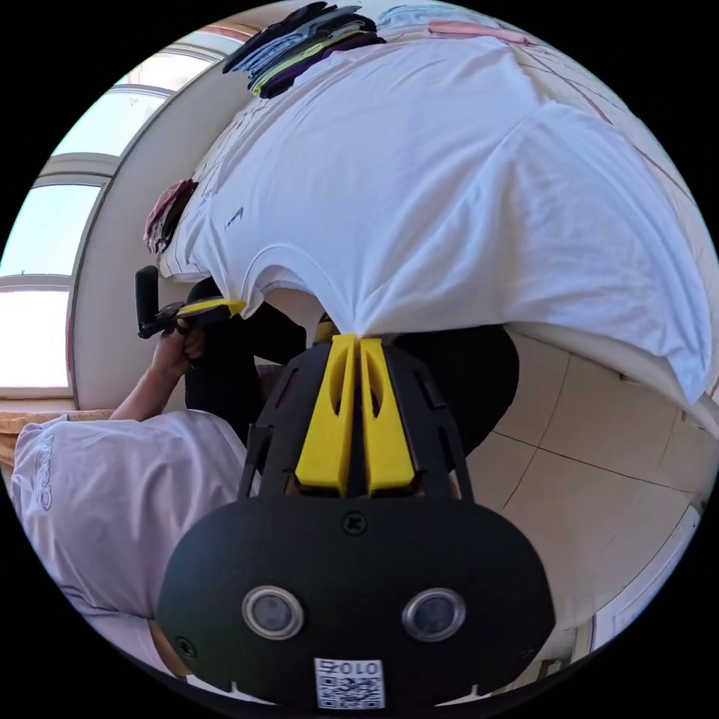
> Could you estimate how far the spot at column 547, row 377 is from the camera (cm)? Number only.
44.6
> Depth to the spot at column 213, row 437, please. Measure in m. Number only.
0.269
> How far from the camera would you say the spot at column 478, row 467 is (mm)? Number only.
529
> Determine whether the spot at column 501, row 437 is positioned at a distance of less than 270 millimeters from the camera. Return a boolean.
False
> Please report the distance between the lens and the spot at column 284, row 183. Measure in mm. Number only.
158
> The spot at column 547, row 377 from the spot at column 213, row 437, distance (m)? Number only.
0.780
